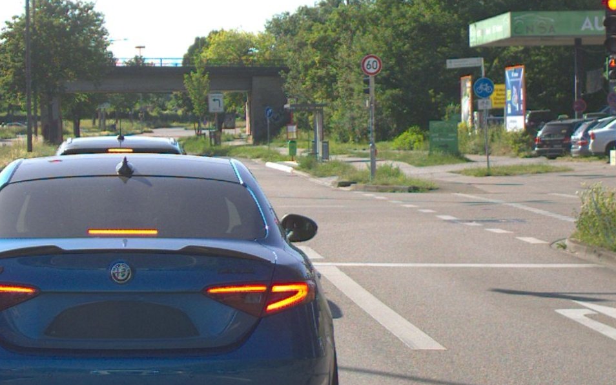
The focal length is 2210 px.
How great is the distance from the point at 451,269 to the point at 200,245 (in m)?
15.7

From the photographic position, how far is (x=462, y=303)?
66.6ft

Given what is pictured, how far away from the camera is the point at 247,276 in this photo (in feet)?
29.9

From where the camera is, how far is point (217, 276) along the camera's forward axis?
9.05 m

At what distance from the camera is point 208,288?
903 cm

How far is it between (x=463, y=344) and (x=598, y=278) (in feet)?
25.9

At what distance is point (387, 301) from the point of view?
790 inches

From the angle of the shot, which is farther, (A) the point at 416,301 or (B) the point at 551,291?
(B) the point at 551,291

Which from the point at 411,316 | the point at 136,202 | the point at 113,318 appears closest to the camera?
the point at 113,318

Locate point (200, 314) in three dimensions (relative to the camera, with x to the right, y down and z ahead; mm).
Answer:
(-444, 500, 9105)

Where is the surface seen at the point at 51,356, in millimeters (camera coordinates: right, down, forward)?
(-1051, 665, 9021)

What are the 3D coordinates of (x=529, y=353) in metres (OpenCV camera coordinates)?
(1.57, 1.13, 15.85)

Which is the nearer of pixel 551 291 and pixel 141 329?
pixel 141 329

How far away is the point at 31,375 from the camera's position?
894cm

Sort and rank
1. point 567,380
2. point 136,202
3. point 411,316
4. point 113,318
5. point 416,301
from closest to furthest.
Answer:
point 113,318, point 136,202, point 567,380, point 411,316, point 416,301

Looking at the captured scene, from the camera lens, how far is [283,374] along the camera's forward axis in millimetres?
9035

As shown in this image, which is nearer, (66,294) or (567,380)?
(66,294)

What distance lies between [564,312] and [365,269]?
17.8 feet

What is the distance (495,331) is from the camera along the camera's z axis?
57.2 ft

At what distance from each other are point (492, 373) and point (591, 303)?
20.3 feet

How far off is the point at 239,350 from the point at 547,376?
5703 mm

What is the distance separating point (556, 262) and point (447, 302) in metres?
5.98

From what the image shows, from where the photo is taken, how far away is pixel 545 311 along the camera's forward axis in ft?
64.2
